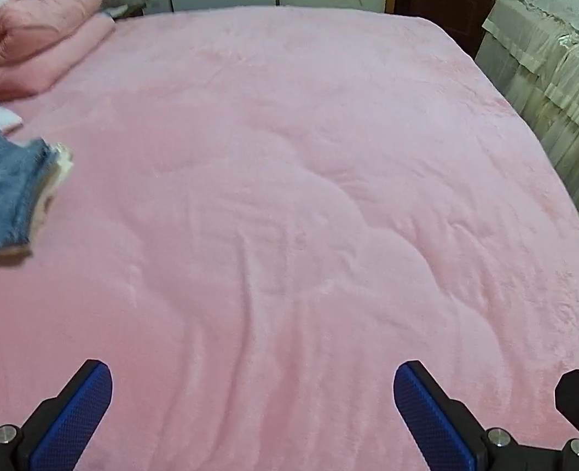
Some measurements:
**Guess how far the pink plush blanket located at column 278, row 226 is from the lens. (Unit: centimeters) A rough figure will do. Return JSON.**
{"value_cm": 53}

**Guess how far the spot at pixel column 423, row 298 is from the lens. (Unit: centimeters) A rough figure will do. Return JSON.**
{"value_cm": 46}

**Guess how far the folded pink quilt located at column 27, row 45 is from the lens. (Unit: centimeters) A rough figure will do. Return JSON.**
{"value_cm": 79}

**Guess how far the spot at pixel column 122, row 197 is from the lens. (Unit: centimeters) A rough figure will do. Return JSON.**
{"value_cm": 57}

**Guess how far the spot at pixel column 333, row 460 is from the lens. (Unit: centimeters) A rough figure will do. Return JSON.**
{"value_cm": 33}

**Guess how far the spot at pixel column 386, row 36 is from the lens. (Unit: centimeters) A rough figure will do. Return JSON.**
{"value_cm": 107}

